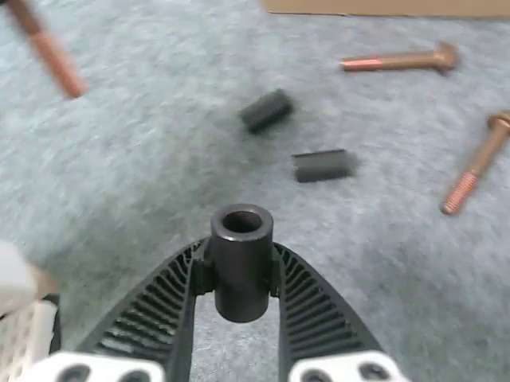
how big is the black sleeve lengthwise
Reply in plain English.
Roughly 4.1 cm at its longest.
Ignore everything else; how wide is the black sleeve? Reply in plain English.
It's about 2.2 cm across.
